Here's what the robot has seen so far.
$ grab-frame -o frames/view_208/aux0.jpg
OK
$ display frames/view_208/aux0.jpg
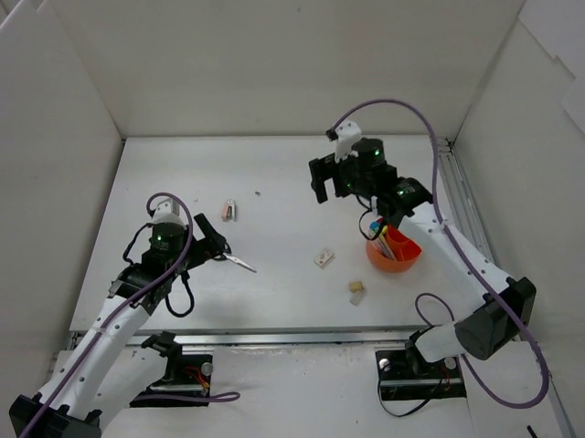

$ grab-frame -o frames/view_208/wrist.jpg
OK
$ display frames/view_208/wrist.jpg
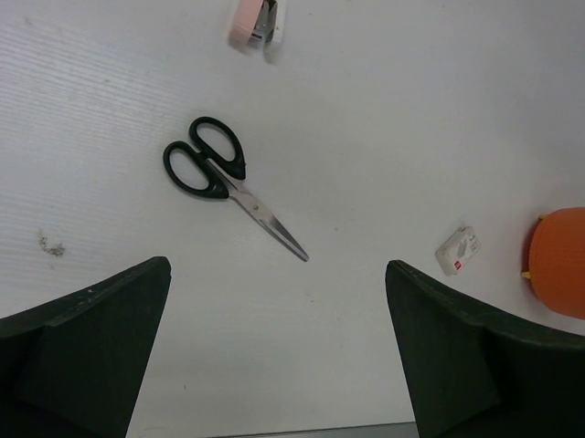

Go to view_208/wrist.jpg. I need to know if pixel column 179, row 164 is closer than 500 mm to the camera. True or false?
True.
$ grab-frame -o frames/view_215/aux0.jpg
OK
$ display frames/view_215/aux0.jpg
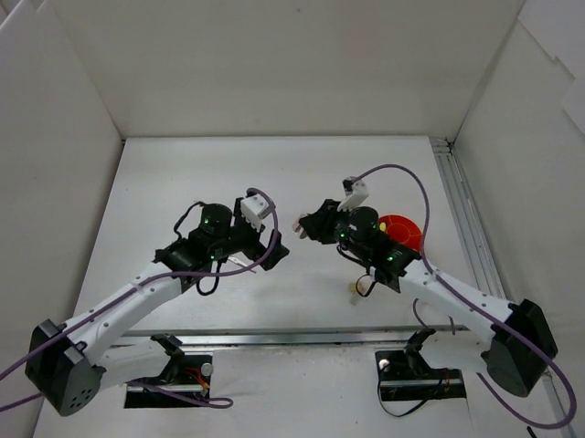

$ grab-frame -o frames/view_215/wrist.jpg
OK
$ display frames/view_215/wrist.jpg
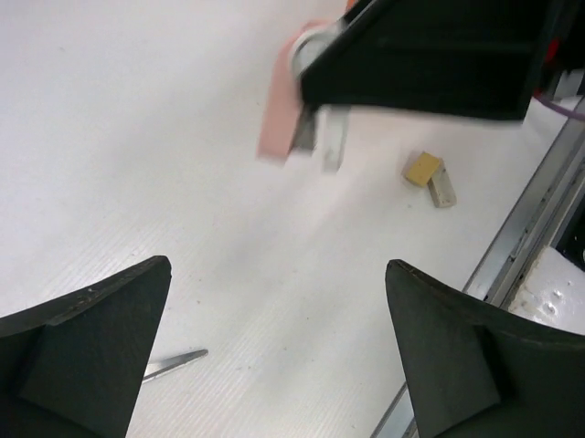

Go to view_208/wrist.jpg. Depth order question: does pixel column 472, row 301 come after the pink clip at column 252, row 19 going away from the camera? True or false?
False.
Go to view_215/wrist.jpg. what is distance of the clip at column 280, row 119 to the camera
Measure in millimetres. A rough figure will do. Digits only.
146
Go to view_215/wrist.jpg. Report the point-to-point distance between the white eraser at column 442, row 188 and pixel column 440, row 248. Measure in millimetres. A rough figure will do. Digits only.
63
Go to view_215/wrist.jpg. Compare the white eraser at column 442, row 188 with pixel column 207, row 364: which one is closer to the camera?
pixel column 207, row 364
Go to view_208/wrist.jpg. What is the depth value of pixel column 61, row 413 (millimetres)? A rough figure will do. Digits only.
80
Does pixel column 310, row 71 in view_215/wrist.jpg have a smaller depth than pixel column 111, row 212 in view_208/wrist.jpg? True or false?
True.
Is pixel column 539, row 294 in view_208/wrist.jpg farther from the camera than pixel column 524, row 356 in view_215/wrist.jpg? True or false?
True.
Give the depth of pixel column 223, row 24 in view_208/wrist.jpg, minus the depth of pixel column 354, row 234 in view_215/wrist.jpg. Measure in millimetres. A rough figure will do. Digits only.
-55
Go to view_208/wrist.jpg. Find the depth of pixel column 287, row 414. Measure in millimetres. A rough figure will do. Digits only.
327
